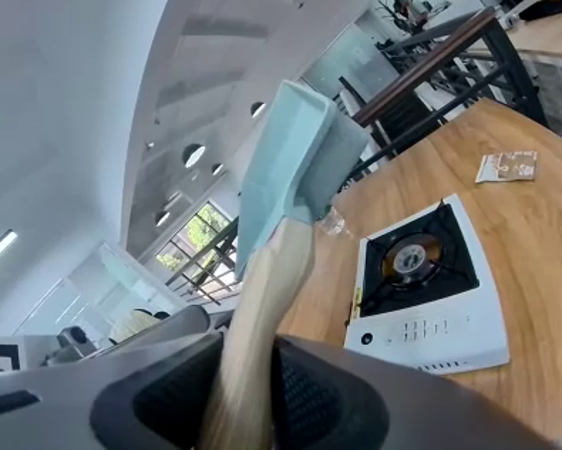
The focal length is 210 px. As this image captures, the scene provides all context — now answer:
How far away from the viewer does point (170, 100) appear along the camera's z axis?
3.429 metres

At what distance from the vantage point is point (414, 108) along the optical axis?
13.124 ft

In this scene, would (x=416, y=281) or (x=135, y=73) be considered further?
(x=135, y=73)

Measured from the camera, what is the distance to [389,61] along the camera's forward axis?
4.449 meters

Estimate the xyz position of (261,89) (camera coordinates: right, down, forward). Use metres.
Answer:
(-0.478, -3.874, 5.528)

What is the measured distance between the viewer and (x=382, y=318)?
35.1 centimetres

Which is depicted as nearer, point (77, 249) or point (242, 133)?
point (77, 249)

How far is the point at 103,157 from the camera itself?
177.1 centimetres

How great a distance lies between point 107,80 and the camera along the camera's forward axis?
3.744 ft

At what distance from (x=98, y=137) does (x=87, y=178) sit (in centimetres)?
107.4

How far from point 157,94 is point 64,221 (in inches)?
124.61

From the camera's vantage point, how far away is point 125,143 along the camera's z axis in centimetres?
150.1

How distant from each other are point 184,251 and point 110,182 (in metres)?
3.518

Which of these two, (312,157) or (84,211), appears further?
(84,211)

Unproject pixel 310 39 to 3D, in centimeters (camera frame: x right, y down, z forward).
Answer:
(88.8, -460.3, 443.4)

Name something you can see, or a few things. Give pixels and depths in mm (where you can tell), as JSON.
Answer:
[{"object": "stove", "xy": [428, 289], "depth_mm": 319}, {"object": "pan", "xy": [292, 158]}, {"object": "handle", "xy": [248, 382], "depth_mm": 83}]

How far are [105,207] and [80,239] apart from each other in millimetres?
998

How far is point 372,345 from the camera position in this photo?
0.328 meters
